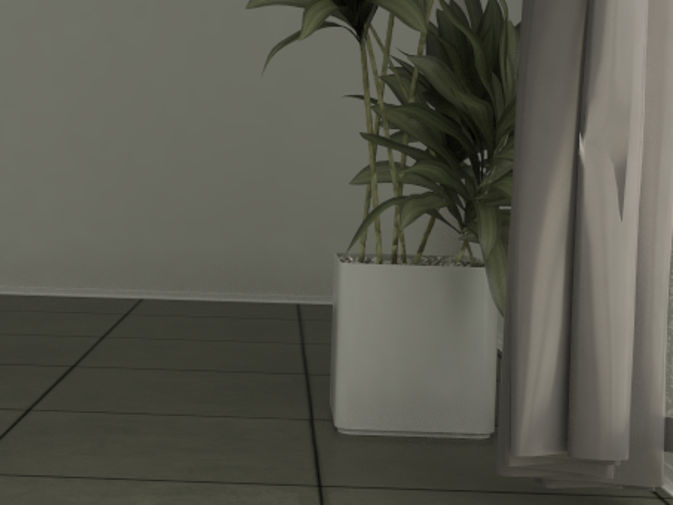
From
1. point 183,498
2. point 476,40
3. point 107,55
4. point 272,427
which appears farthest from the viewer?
point 107,55

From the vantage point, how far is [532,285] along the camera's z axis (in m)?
2.04

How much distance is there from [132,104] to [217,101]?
1.11 feet

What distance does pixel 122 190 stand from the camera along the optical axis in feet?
17.0

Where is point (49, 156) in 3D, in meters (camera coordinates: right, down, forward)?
(-1.14, -0.38, 5.16)

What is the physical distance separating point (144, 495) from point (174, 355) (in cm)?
156

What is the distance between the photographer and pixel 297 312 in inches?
193

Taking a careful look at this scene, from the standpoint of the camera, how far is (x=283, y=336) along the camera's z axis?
4.21 m

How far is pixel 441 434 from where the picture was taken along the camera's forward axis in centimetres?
273

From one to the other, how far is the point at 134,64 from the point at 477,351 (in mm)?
2829

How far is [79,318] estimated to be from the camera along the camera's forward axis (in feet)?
14.7

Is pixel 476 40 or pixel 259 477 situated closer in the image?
pixel 259 477

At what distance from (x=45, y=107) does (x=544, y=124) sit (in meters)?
3.46

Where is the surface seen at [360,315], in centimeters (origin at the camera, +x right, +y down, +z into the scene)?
(5, 13, 270)

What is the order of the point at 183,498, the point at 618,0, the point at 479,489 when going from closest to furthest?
the point at 618,0 → the point at 183,498 → the point at 479,489

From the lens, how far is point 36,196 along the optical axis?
5.17 m

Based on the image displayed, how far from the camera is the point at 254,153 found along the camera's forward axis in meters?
5.19

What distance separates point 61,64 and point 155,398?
246 cm

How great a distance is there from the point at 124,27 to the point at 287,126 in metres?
0.76

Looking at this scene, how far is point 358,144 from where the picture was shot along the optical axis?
521 cm

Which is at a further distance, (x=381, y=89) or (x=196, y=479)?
(x=381, y=89)

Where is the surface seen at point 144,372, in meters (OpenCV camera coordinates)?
(-0.50, 0.31, 3.41)

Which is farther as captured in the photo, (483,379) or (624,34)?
(483,379)
